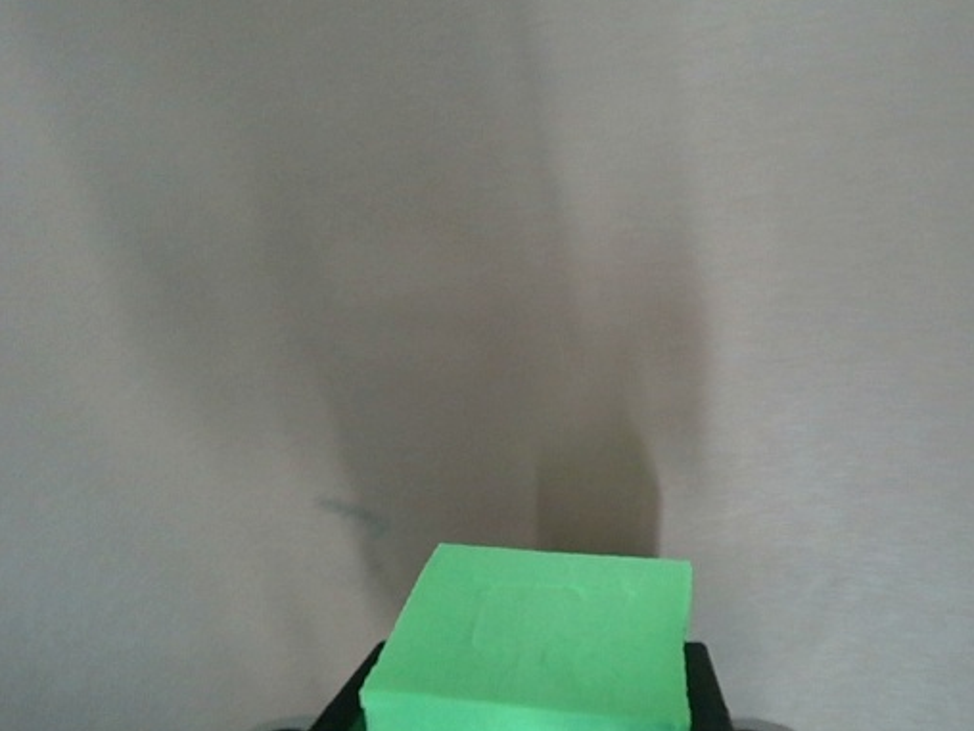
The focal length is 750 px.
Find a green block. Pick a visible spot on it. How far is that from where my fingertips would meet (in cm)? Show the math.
Where the fingertips would meet: pixel (538, 705), depth ≈ 16.4 cm
Green block: pixel (526, 705), depth ≈ 12.1 cm
Forward = object depth − fingertip depth = 12.1 − 16.4 = -4.3 cm
Right of the fingertips ≈ 0.1 cm
Down from the fingertips ≈ -1.7 cm
Straight-line distance = √(forward² + right² + down²) = √((-4.3)² + 0.1² + (-1.7)²) = 4.6 cm
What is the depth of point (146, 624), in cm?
21.6
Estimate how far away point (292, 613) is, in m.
0.211
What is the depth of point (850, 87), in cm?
16.4
